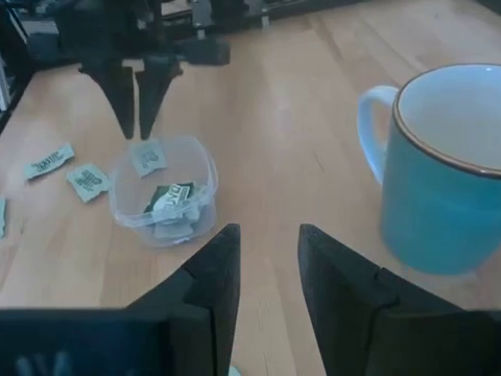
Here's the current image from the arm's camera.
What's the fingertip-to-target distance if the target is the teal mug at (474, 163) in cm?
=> around 11.4 centimetres
